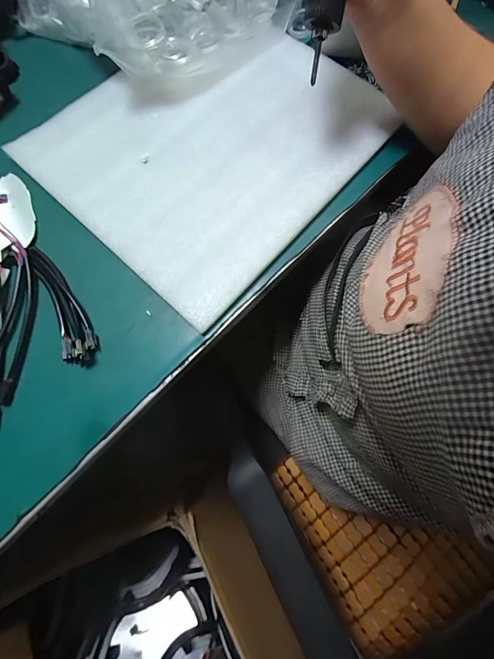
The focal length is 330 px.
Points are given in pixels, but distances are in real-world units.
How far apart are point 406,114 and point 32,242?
426 millimetres

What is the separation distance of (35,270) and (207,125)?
0.241 m

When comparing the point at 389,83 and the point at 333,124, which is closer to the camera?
the point at 389,83

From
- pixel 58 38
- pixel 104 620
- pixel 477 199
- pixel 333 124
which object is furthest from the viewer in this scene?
pixel 104 620

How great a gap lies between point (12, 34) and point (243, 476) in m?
0.667

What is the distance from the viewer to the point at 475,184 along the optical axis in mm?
182

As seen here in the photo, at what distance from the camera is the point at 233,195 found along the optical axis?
1.128 ft

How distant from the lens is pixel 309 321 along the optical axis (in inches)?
15.37

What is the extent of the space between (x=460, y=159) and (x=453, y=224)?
0.072m

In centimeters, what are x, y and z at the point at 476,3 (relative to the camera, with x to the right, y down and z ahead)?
(34.0, -48.2, 37.8)

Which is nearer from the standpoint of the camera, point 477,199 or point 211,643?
point 477,199

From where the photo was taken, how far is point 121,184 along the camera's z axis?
353 mm

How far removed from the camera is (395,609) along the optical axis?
1.769 feet

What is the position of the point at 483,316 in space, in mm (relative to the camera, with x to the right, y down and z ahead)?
(114, -8, 149)

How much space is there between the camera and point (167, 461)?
24.56 inches

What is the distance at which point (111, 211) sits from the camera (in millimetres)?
348

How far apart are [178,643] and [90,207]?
661mm

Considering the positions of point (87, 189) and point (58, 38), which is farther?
point (58, 38)

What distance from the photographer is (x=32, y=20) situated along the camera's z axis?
40.1 cm

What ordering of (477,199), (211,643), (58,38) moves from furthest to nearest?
(211,643) → (58,38) → (477,199)

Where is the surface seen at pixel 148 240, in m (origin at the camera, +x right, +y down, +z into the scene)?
(-0.099, -0.095, 0.341)

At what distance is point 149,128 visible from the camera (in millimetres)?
365

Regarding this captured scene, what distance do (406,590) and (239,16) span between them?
2.727ft
